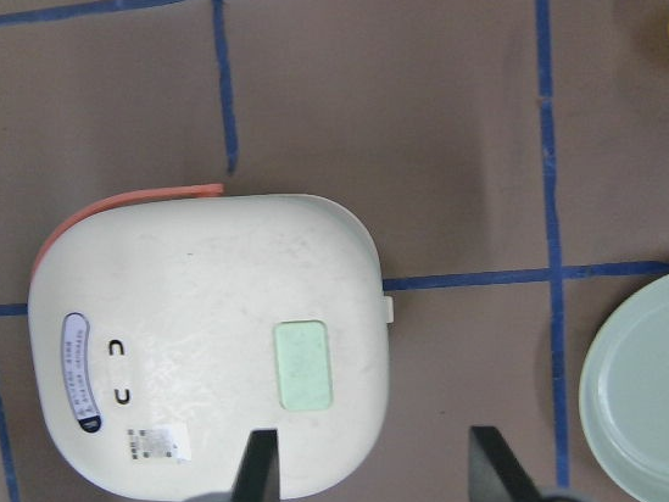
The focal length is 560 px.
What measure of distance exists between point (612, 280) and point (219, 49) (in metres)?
0.351

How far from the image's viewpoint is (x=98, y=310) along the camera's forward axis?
0.279 meters

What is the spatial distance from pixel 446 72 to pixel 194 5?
200 millimetres

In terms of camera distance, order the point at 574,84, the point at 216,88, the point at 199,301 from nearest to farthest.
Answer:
1. the point at 199,301
2. the point at 574,84
3. the point at 216,88

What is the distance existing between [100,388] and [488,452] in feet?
0.715

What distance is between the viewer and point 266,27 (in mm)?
430

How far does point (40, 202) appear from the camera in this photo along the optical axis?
470 mm

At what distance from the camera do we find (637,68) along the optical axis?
408 mm

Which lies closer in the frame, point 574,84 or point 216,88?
point 574,84

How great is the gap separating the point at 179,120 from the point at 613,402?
15.91 inches

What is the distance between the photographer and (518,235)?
433mm

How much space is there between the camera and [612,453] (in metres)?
0.435

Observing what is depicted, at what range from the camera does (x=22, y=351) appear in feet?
1.617

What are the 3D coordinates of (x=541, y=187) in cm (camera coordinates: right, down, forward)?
(15.7, -4.9, 42.6)

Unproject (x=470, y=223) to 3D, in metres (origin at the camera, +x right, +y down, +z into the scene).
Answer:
(0.106, -0.021, 0.436)

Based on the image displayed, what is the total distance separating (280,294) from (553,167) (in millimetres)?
259

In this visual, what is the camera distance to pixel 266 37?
1.415 feet

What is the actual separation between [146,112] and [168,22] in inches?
2.82

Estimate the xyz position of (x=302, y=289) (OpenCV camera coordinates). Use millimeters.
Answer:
(-15, 18, 269)

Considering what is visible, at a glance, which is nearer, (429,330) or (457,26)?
(457,26)

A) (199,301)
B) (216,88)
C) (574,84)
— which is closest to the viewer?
(199,301)

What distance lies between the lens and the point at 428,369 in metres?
0.456

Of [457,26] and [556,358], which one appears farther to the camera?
[556,358]
